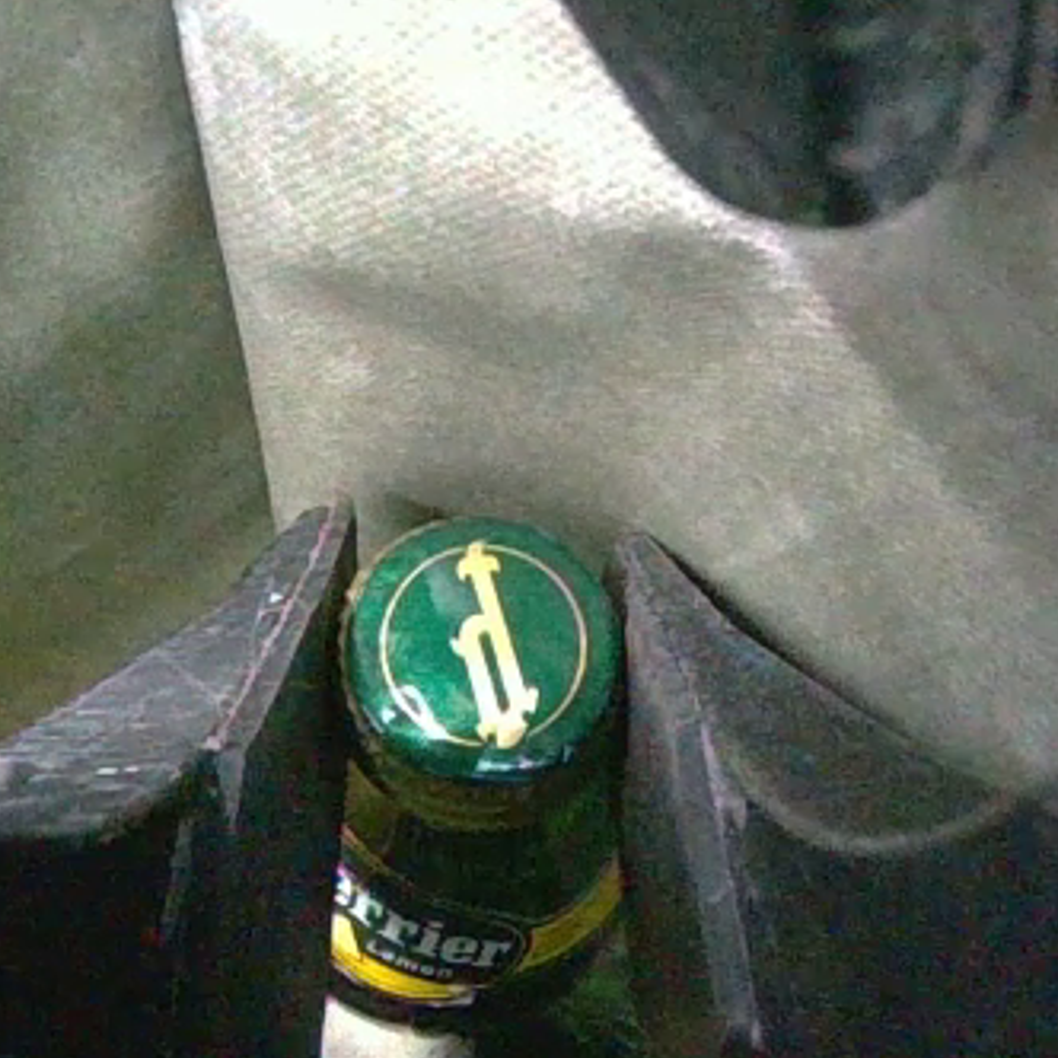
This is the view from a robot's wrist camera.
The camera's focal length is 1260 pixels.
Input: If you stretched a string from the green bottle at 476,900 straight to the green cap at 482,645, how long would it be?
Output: 3.2 cm.
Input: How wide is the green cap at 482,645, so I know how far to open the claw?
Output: 2.5 cm.
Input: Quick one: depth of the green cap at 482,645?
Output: 11.7 cm.
